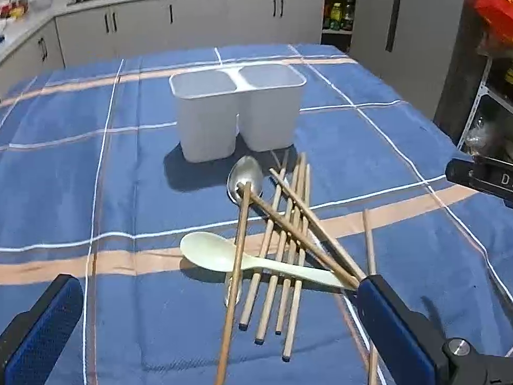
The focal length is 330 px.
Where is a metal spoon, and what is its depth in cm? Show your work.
Location: (245, 177)
Opposite edges: (227, 186), (262, 170)
Apparent span = sqrt((262 - 227)^2 + (186 - 170)^2) = 38 px
Actual span ≈ 4.2 cm
Distance = focal length * actual span / apparent span = 330 * 4.2 / 38 = 36.5 cm
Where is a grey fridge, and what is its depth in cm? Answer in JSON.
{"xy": [408, 6], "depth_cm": 132.3}
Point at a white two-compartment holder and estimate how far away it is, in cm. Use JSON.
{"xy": [236, 111], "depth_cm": 35.8}
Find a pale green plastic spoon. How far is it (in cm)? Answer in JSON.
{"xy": [223, 251], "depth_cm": 28.2}
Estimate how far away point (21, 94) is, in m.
0.590
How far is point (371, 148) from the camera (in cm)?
41.3
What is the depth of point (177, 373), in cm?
20.7
